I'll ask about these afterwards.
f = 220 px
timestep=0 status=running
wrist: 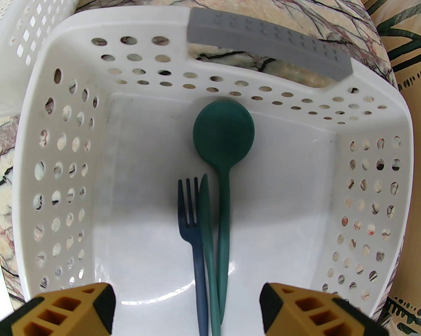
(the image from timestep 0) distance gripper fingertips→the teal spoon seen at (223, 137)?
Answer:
8.8 cm
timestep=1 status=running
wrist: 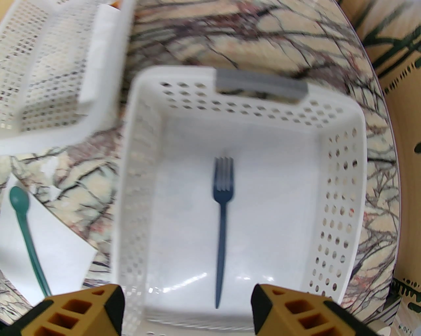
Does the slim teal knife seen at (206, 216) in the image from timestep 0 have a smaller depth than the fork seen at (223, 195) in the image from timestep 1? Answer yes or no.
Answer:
Yes
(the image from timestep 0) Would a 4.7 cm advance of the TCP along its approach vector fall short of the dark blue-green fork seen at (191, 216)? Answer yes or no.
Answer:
Yes
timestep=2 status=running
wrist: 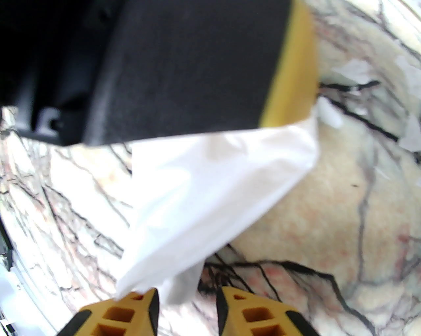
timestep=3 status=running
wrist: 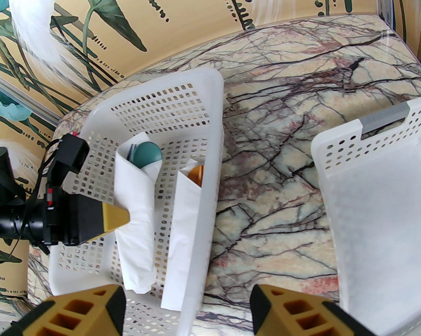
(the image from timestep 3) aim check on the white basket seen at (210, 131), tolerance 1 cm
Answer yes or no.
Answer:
No
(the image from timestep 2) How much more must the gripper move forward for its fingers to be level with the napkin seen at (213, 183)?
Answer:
1.3 cm
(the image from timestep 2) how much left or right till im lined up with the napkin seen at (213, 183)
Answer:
Right by 0.7 cm
